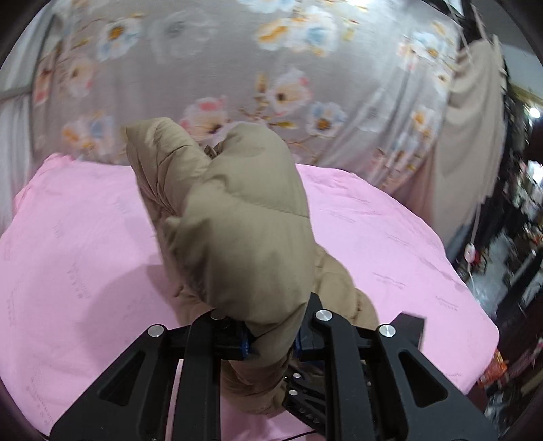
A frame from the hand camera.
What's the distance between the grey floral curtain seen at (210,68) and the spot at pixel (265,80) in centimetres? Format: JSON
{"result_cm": 18.7}

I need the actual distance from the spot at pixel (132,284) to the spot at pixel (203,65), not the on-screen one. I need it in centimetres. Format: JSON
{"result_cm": 63.2}

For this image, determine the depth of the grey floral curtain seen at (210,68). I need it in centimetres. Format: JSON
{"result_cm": 51.1}

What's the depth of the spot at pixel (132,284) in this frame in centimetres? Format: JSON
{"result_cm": 32.5}

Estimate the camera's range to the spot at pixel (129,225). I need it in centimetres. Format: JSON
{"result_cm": 46.0}

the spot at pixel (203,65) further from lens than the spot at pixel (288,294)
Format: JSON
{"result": true}

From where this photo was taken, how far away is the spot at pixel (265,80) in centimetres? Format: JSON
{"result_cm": 59.0}

